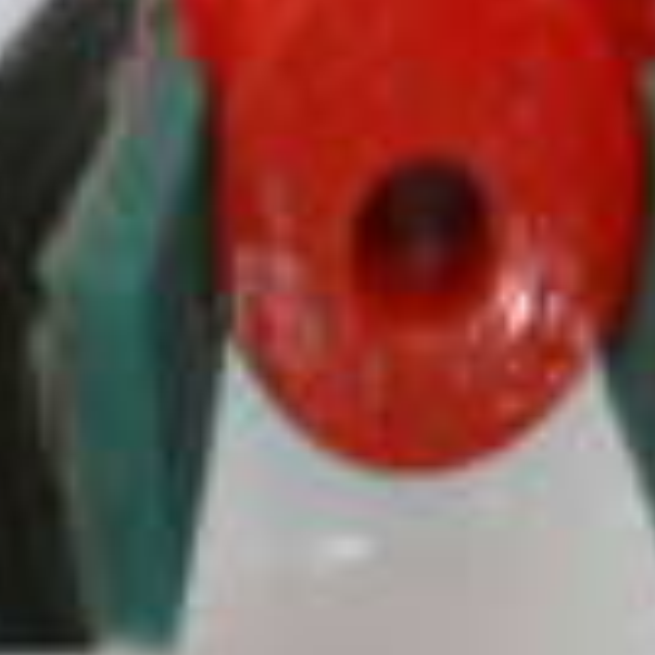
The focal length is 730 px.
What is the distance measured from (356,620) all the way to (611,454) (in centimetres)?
15.7

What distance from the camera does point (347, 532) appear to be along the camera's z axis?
35.6 cm

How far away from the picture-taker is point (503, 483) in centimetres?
34.8

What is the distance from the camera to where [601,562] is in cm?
36.1

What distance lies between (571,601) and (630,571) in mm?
35

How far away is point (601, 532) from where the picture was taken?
356 mm

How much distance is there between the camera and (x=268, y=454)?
344mm

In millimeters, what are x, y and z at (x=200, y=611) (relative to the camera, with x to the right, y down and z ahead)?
(-68, 151, 372)

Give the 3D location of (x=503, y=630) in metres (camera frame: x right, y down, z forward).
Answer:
(0.095, 0.164, 0.372)

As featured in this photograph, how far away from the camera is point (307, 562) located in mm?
361

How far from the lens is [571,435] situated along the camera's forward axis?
0.341 m

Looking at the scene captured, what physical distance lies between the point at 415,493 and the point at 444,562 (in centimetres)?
4.4

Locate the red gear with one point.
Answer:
(415, 200)

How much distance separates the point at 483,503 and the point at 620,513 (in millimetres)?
74

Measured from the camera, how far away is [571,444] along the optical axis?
0.343 metres
